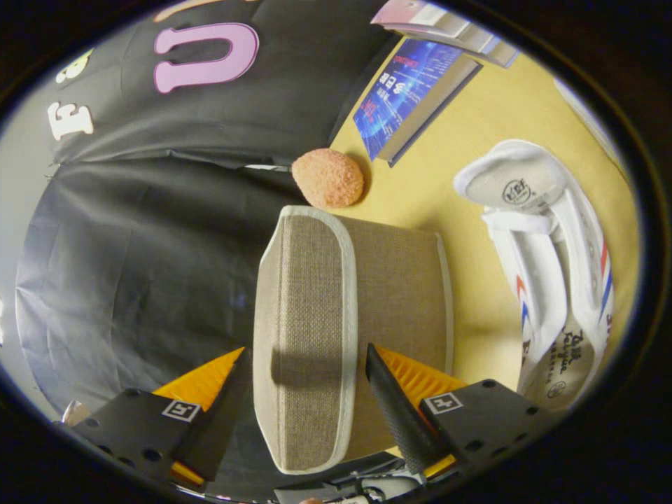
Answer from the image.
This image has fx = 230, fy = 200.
closer to viewer pixel (481, 265) vs pixel (327, 252): pixel (327, 252)
depth at pixel (161, 234): 22 in
pixel (392, 319) depth (from camera): 7 in
shallower of pixel (320, 157) and pixel (425, 235): pixel (425, 235)
pixel (369, 158) depth (from camera): 16 in
line length pixel (327, 252) to pixel (481, 265): 6 in
